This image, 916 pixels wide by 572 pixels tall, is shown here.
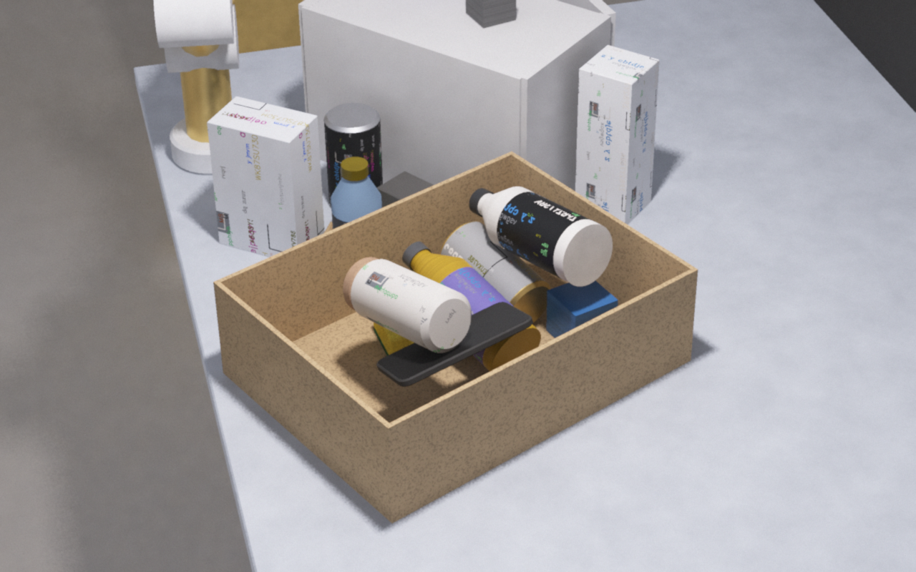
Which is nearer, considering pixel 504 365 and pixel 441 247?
pixel 504 365

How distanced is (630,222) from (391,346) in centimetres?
38.8

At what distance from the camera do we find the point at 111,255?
379.6 centimetres

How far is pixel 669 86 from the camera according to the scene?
2455 mm

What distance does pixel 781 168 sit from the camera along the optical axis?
2287 millimetres

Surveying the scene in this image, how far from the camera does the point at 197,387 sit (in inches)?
135.57

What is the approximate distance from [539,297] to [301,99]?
58.9cm

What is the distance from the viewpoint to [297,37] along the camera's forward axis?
11.638 ft

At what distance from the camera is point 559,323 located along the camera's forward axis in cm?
198.6

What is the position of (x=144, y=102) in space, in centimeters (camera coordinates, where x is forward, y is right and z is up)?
(243.4, -41.4, 24.2)

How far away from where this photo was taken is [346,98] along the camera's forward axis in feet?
7.317

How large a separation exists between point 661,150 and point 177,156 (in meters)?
0.605

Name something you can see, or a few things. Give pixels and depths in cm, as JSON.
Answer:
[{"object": "phone", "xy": [475, 341], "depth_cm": 183.1}, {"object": "bottle", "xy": [544, 233], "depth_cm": 192.6}]

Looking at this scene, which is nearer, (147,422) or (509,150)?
(509,150)

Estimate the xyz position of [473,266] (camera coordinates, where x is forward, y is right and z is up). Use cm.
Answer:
(200.9, 1.7, 2.1)

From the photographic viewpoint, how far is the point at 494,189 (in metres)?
2.102

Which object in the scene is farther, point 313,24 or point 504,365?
point 313,24

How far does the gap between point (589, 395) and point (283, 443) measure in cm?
31.6
